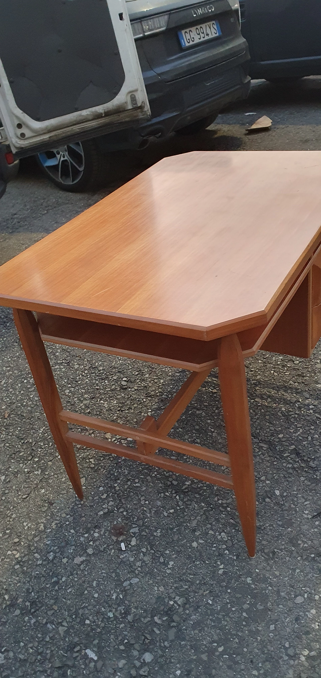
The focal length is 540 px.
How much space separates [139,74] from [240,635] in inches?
124

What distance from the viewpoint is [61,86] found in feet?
10.9

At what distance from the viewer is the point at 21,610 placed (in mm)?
1551

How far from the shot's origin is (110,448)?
1.64 meters

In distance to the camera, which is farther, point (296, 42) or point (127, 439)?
point (296, 42)

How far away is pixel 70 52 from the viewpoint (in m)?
3.27

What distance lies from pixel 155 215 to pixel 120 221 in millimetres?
113

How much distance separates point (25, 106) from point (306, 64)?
9.34 ft

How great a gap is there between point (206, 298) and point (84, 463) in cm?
104

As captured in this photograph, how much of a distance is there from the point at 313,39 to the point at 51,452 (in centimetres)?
441

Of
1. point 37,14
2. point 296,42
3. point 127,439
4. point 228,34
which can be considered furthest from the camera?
point 296,42

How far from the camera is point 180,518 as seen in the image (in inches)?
68.0

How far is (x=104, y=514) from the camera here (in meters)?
1.79

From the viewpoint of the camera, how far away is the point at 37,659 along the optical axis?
1429 millimetres

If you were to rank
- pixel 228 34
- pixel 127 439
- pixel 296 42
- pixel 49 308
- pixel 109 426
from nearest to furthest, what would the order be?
pixel 49 308 → pixel 109 426 → pixel 127 439 → pixel 228 34 → pixel 296 42

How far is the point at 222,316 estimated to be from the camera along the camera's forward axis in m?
1.14

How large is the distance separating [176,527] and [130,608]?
0.29 meters

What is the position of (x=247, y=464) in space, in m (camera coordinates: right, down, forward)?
(0.22, 0.32, 1.37)

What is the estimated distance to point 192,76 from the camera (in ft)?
11.8

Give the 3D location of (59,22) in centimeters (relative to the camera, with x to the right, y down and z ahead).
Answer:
(-60, -187, 318)

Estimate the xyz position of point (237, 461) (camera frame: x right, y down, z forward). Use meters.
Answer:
(0.20, 0.31, 1.38)

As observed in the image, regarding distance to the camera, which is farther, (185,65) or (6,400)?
(185,65)

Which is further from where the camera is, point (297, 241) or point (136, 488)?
point (136, 488)
